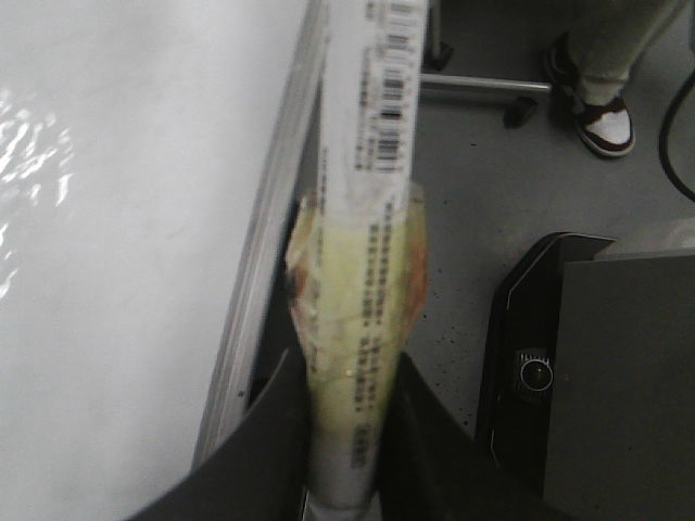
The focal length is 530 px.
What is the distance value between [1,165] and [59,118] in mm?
28

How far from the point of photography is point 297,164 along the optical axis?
28.2cm

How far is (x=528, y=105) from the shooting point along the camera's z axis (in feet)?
3.653

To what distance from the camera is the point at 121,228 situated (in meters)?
0.226

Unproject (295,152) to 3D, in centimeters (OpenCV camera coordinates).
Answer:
(-2.8, -4.6, 28.2)

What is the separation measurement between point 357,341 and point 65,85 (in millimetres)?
183

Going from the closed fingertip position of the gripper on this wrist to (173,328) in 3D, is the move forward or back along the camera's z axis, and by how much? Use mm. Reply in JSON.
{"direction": "forward", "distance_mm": 123}

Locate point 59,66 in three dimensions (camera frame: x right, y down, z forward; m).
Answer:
(-0.114, -0.068, 0.213)

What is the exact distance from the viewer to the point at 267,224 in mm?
271

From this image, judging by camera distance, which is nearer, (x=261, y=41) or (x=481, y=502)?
(x=481, y=502)

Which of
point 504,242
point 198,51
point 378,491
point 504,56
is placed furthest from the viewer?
point 504,56

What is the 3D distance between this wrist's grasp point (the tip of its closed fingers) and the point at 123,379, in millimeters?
144

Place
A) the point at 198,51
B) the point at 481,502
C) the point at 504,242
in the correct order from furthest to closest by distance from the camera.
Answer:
1. the point at 504,242
2. the point at 198,51
3. the point at 481,502

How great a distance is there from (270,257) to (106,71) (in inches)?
4.31

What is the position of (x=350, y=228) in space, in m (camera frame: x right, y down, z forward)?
(0.000, -0.002, 0.089)

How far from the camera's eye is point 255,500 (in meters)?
0.064

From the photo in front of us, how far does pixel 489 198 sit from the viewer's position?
110.5cm

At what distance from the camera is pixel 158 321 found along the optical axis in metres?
0.234

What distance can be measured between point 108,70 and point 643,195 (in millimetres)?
1099

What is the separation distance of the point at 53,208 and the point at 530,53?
1.147 m

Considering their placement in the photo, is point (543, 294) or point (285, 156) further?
point (543, 294)

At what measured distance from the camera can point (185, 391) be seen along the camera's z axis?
0.241 m

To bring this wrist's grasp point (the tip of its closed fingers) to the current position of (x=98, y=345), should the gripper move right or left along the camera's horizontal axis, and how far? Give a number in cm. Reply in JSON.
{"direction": "left", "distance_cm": 10.1}

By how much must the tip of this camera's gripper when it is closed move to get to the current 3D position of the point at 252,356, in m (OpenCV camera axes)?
(-0.046, 0.024, 0.142)

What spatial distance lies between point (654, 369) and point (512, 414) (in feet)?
1.057

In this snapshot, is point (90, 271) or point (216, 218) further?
point (216, 218)

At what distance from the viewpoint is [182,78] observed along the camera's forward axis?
9.71 inches
